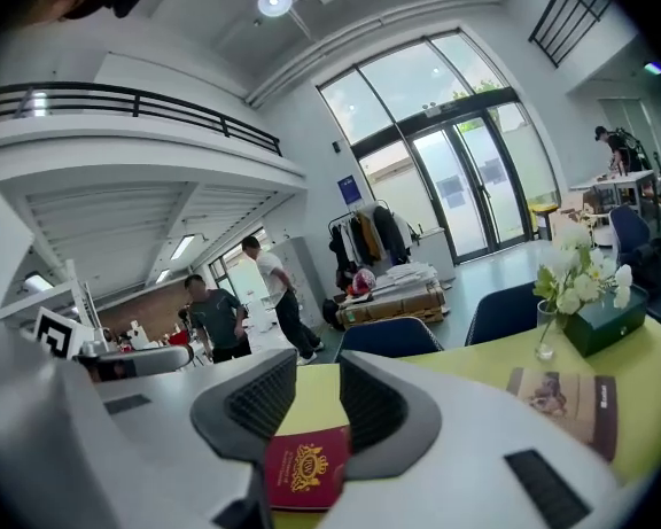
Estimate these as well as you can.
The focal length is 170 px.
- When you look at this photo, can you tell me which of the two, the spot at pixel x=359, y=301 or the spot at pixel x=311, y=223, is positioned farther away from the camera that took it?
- The spot at pixel x=311, y=223.
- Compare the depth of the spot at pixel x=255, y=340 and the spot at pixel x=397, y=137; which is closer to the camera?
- The spot at pixel x=397, y=137.
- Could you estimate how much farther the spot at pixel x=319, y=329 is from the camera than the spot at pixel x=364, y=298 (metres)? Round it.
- Approximately 0.8 meters.
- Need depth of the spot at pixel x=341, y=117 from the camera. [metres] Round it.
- Approximately 2.8 meters.
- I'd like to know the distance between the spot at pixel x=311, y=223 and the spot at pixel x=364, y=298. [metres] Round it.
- Approximately 1.9 meters.
